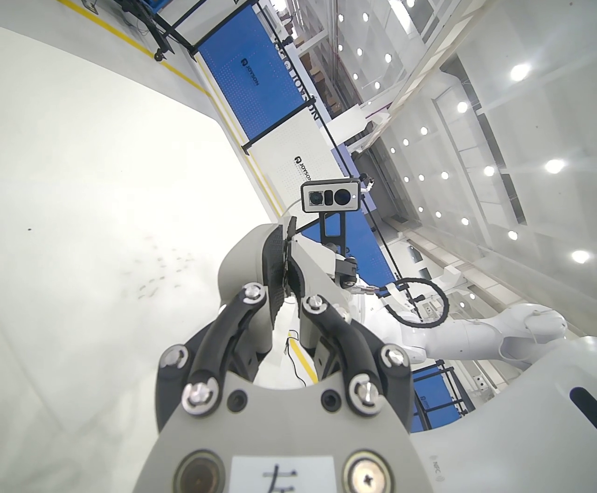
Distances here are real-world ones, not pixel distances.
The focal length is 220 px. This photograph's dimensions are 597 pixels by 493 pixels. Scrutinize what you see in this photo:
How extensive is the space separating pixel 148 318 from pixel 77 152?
0.195 meters

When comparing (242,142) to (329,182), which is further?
(242,142)

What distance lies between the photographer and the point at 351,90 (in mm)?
5890

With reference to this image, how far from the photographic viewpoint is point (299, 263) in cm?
11.4

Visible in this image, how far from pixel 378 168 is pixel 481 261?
11.999ft

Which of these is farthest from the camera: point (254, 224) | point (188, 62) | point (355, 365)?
point (188, 62)

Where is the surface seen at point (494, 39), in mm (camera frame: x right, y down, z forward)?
(2985, -3019, 2823)

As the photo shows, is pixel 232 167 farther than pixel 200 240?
Yes

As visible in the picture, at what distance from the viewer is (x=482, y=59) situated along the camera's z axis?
3.177m

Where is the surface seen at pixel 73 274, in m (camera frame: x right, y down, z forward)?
(-0.188, 0.024, 0.183)

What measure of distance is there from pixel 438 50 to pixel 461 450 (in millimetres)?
5137

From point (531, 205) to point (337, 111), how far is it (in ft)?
15.697

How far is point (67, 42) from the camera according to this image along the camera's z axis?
1.039 metres

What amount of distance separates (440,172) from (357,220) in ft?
12.987

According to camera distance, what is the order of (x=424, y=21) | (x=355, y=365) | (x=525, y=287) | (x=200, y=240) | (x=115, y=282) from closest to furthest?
(x=355, y=365)
(x=115, y=282)
(x=200, y=240)
(x=424, y=21)
(x=525, y=287)

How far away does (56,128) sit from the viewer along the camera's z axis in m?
0.213

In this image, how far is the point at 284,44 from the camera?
2751mm

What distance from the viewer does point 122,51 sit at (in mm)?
1455

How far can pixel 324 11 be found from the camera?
190.87 inches

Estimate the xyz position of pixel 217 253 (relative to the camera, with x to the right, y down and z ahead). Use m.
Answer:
(-0.127, 0.012, 0.388)

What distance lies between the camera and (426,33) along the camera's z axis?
347.3 cm

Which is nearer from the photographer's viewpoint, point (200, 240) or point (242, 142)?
point (200, 240)

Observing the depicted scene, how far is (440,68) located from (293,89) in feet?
11.450
